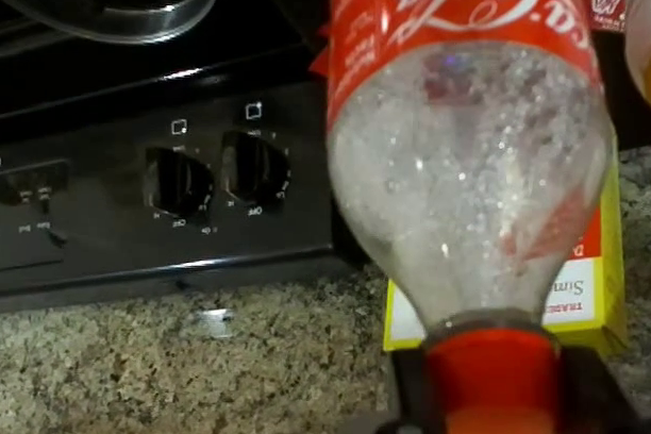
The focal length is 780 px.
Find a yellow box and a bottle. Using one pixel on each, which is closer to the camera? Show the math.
Yellow box: at (587, 311), depth ≈ 42.1 cm
Bottle: at (464, 116), depth ≈ 17.2 cm
Comparison: 17.2 < 42.1
Closer to the camera: bottle
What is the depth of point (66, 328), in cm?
77.7
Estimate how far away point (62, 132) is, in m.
0.702
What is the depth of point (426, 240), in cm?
17.5
